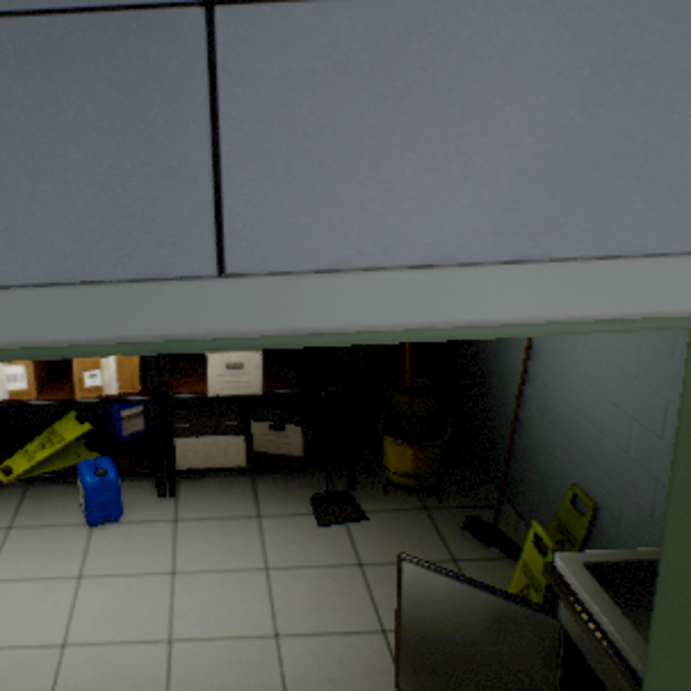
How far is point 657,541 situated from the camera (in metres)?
3.21

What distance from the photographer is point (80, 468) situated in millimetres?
4187

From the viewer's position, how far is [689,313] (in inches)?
50.9

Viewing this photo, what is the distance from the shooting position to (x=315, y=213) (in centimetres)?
114

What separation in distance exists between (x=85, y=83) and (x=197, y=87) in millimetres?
166

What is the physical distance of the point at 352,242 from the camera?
1.16m

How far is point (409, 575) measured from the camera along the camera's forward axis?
2964mm

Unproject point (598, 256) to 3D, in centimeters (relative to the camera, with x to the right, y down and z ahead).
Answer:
(38, -15, 125)

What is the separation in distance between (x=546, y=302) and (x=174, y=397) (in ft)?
11.3

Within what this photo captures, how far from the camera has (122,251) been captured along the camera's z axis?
109 centimetres

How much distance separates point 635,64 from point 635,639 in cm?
166

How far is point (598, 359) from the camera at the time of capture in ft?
11.5

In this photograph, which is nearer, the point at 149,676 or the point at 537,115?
the point at 537,115

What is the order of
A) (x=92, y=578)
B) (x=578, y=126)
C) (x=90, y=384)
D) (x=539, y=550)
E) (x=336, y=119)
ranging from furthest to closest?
(x=90, y=384) > (x=92, y=578) > (x=539, y=550) > (x=578, y=126) > (x=336, y=119)

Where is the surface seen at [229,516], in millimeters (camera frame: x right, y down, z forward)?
(-732, 1020, 4432)

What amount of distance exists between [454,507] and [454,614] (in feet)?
5.85

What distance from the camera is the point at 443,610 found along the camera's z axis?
9.63 ft

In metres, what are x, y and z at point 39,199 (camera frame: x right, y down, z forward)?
(-0.47, -0.22, 1.04)

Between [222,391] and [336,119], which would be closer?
[336,119]

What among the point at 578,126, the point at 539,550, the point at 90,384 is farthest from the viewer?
the point at 90,384

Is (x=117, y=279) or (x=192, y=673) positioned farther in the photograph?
(x=192, y=673)

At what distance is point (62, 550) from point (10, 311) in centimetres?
336

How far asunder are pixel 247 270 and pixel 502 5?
53cm
